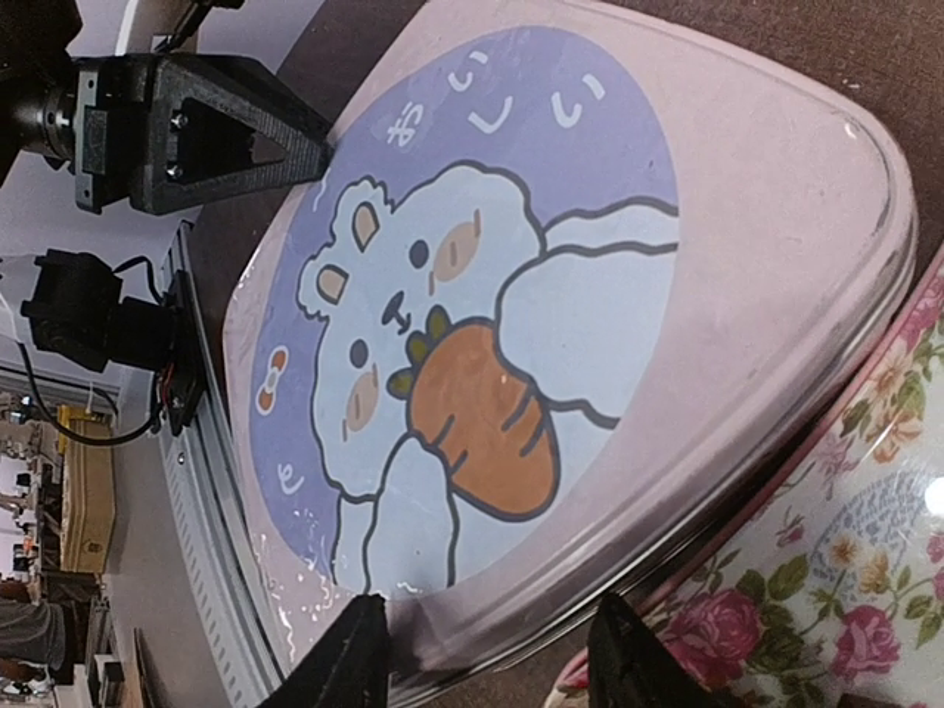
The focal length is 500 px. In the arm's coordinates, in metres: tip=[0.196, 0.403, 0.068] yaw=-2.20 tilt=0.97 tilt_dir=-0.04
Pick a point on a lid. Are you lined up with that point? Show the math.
Lid: pixel (592, 244)
Going straight down, the gripper lands at: (487, 618)
Gap right in the image ≈ 0.033 m
Gap up in the image ≈ 0.069 m
Image right, in the arm's axes = (cos(yaw), sin(yaw)) = (cos(-2.20), sin(-2.20)) = (-0.589, -0.808)
Image up, in the arm's axes = (-sin(yaw), cos(yaw)) = (0.808, -0.589)
Move = gap right × image right + gap up × image up = 0.033 × (-0.589, -0.808) + 0.069 × (0.808, -0.589) = (0.036, -0.067) m
Goal = tip + move = (0.196, 0.403) + (0.036, -0.067) = (0.232, 0.336) m
Distance to move = √(0.036² + (-0.067)²) = 0.076 m
Lined up (within 0.02 m)? 0.076 ≥ 0.02, so no
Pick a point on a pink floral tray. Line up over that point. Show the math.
Pink floral tray: pixel (817, 605)
Going straight down, the gripper lands at: (487, 618)
Gap right in the image ≈ 0.061 m
Gap up in the image ≈ -0.007 m, ignoring height (the point only appears above the landing spot because of the viewpoint)
Image right, in the arm's axes = (cos(yaw), sin(yaw)) = (cos(-2.20), sin(-2.20)) = (-0.589, -0.808)
Image up, in the arm's axes = (-sin(yaw), cos(yaw)) = (0.808, -0.589)
Move = gap right × image right + gap up × image up = 0.061 × (-0.589, -0.808) + (-0.007) × (0.808, -0.589) = (-0.042, -0.045) m
Goal = tip + move = (0.196, 0.403) + (-0.042, -0.045) = (0.154, 0.358) m
Distance to move = √((-0.042)² + (-0.045)²) = 0.062 m
Already lined up (within 0.02 m)? 0.062 ≥ 0.02, so no
